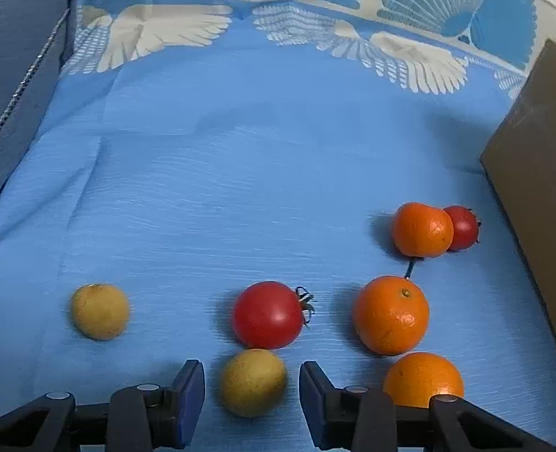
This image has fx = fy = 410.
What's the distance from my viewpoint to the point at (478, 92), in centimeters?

~42.4 cm

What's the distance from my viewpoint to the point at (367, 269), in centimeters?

~23.2 cm

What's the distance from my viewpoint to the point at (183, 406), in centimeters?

~9.7 cm

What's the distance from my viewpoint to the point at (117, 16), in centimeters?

~39.2 cm

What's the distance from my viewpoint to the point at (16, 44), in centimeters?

~22.3 cm

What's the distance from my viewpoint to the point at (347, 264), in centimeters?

~23.1 cm

